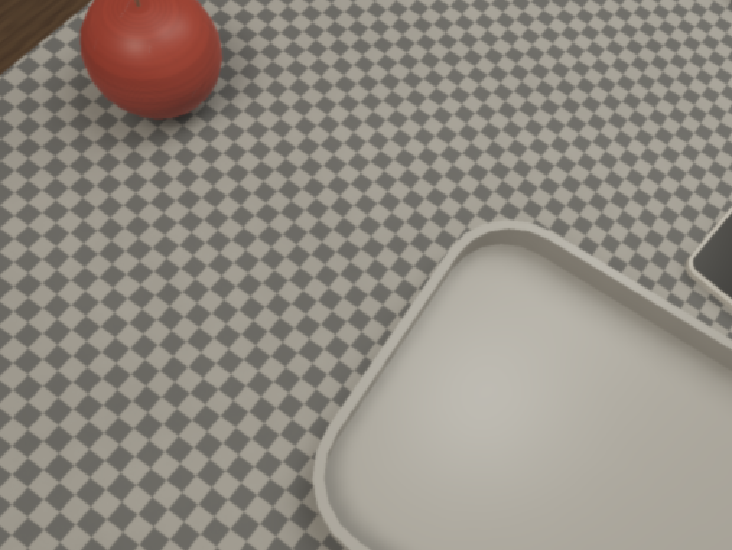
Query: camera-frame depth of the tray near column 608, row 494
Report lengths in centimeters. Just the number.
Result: 40.9
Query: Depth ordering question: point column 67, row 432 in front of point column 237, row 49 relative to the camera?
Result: yes
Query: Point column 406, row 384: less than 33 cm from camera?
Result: no
